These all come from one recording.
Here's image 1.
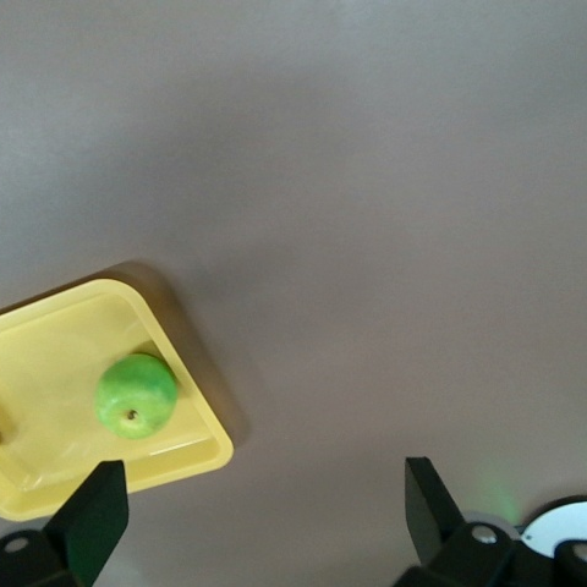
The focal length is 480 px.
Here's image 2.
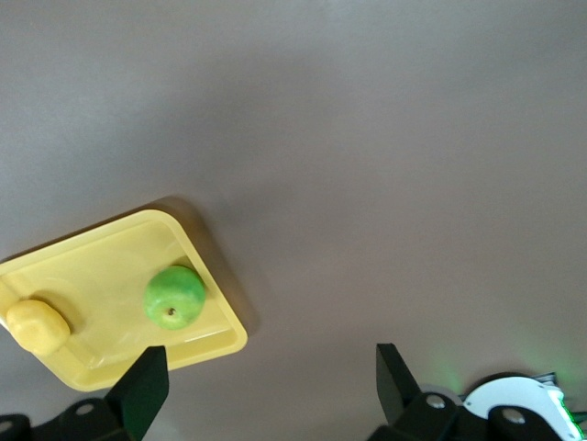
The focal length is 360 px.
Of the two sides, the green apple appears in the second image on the left.
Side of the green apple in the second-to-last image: left.
